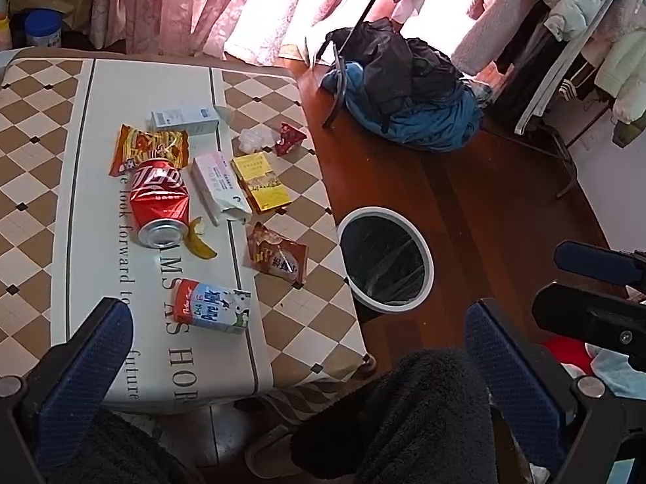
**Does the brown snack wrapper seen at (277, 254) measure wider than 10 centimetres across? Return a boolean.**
False

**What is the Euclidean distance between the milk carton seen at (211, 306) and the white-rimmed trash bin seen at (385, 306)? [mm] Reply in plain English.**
The distance of the milk carton seen at (211, 306) from the white-rimmed trash bin seen at (385, 306) is about 436 millimetres.

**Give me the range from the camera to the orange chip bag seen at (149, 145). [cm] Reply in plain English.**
In this image, the depth of the orange chip bag seen at (149, 145) is roughly 57.0 centimetres.

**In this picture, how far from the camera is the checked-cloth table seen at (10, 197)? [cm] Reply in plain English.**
The camera is separated from the checked-cloth table seen at (10, 197) by 46.0 centimetres.

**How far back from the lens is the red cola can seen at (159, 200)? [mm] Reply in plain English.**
The camera sees the red cola can seen at (159, 200) at a depth of 498 millimetres.

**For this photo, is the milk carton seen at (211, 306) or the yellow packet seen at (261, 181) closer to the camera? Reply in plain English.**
Between the milk carton seen at (211, 306) and the yellow packet seen at (261, 181), the one that comes first in depth is the milk carton.

